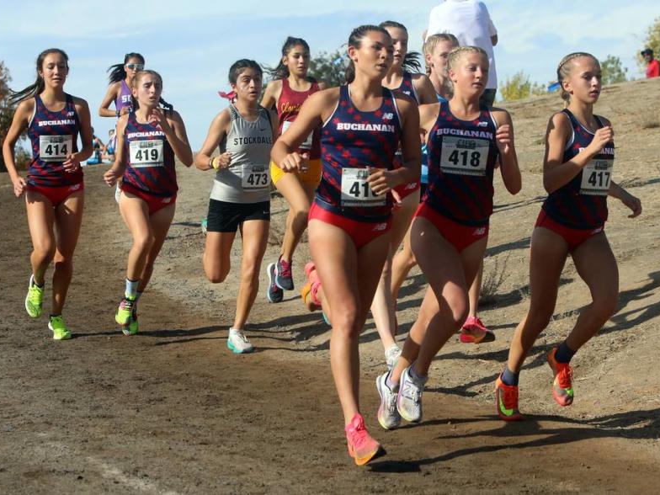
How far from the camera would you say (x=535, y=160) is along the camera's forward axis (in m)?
17.1

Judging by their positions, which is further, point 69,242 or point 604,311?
point 69,242

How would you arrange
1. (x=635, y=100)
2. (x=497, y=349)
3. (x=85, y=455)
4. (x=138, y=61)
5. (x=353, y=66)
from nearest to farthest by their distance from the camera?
(x=85, y=455)
(x=353, y=66)
(x=497, y=349)
(x=138, y=61)
(x=635, y=100)

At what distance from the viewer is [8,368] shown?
8.25m

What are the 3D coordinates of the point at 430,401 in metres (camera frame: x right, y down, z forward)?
(0.68, 1.03, 7.23)

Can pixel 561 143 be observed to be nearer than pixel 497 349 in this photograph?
Yes

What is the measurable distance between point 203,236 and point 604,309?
400 inches

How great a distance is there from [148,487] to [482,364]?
12.1 feet

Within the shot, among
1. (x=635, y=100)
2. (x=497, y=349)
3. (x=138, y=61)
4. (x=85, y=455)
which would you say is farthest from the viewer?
(x=635, y=100)

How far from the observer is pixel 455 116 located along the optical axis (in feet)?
20.5

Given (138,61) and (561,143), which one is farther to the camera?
(138,61)

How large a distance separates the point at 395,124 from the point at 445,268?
0.88m

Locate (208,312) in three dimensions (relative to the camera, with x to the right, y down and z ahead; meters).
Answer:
(-1.25, 0.67, 11.08)

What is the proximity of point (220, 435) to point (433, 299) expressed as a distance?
1.44 meters

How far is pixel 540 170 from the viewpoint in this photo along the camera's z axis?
16.0 metres

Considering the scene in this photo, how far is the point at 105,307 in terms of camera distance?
11346mm

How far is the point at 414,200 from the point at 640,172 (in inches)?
280

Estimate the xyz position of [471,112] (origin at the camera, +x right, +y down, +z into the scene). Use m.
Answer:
(0.83, -0.79, 6.27)

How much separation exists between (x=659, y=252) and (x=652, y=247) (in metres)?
0.20

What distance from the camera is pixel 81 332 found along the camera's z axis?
987 centimetres

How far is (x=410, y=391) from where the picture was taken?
6.09 metres

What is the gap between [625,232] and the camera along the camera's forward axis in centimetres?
1090

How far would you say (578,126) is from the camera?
20.7ft
